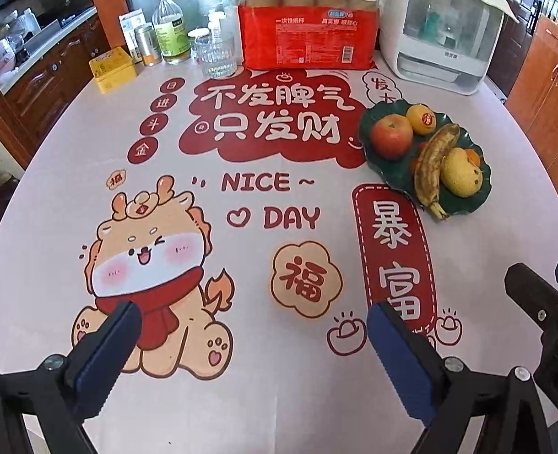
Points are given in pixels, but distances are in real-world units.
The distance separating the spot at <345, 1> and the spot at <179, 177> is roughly 460 millimetres.
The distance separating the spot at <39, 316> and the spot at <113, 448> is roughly 206 millimetres.
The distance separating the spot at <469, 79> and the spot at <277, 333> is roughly 680 millimetres.
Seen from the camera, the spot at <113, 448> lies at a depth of 199 millimetres.
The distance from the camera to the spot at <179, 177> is 384 millimetres.
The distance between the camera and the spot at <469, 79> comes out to 488 millimetres.
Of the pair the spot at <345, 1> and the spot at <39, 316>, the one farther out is the spot at <345, 1>.
